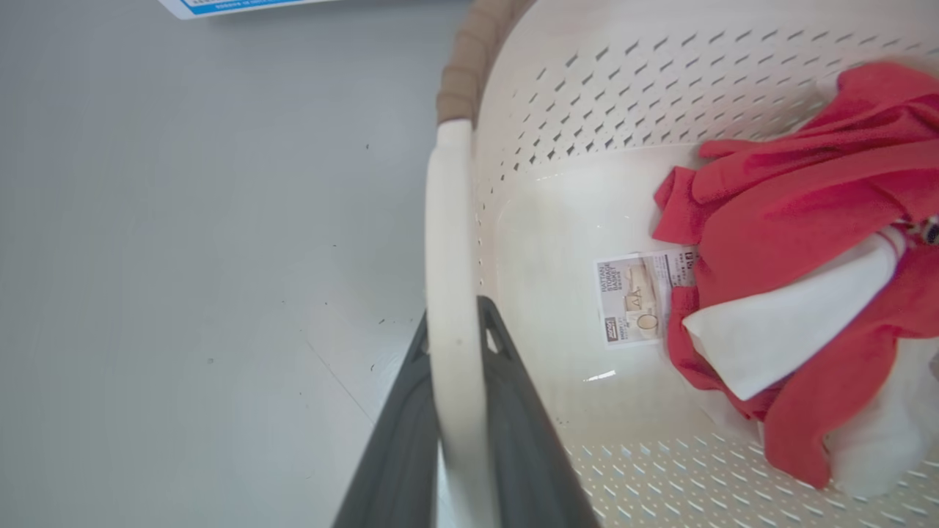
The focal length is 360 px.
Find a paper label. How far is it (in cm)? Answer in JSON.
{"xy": [640, 276], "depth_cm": 22.8}
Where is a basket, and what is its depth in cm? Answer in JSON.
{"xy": [595, 85], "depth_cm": 15.9}
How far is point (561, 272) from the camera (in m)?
0.228
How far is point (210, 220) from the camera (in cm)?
22.4
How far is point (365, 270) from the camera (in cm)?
22.5
